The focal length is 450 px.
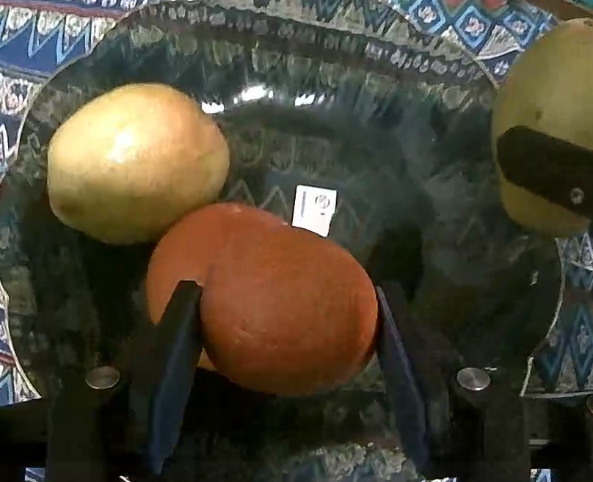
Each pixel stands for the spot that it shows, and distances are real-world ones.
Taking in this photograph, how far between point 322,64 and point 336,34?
1.8 centimetres

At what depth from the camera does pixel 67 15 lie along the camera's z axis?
0.747 feet

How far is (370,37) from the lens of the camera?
212 millimetres

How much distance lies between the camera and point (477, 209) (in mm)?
204

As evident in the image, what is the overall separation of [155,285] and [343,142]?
12.7cm

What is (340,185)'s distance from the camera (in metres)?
0.22

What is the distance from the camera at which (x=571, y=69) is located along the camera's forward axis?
11.6 centimetres

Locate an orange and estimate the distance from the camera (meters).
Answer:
(179, 260), 0.150 meters

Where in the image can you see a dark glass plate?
(288, 33)

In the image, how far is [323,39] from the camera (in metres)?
0.22

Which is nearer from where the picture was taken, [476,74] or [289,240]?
[289,240]

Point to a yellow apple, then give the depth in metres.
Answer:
(137,162), 0.158 metres

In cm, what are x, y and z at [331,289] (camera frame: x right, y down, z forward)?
(0.8, 1.1, 10.2)

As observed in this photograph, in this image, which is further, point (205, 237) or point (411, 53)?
point (411, 53)

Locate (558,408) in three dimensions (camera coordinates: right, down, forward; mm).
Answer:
(51, 34, 73)

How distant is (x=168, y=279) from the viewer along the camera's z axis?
147 millimetres

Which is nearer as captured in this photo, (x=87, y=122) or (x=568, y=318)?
(x=87, y=122)

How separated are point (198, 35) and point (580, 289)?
0.809 ft

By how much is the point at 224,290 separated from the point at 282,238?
0.74 inches

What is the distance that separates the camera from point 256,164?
22.1 centimetres
